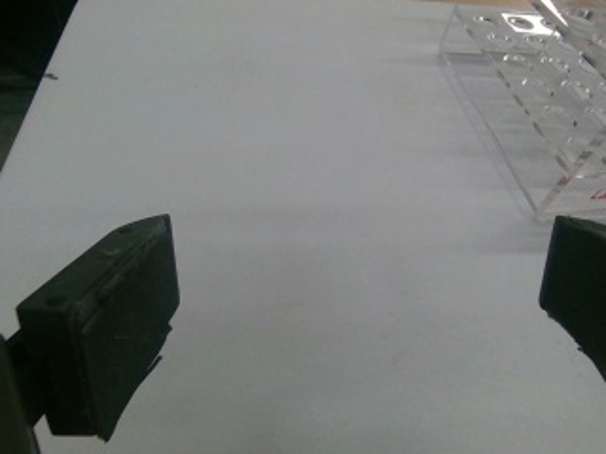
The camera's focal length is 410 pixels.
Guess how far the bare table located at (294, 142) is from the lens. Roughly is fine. 21 cm
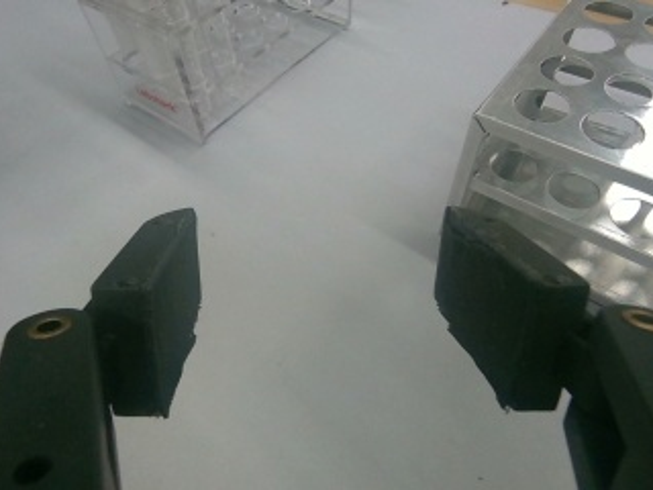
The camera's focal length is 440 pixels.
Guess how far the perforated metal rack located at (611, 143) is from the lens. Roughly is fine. 15 cm
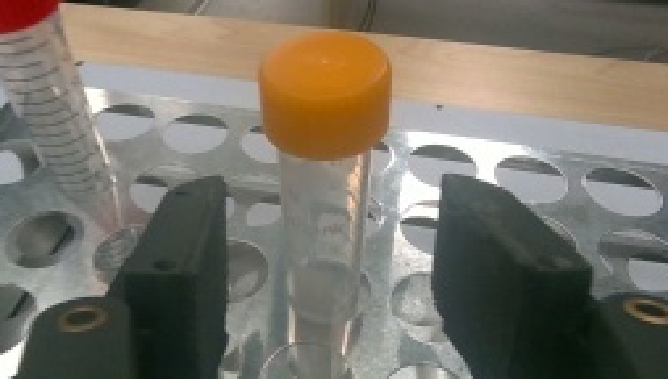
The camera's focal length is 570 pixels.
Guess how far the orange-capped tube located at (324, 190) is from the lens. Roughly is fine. 10 cm
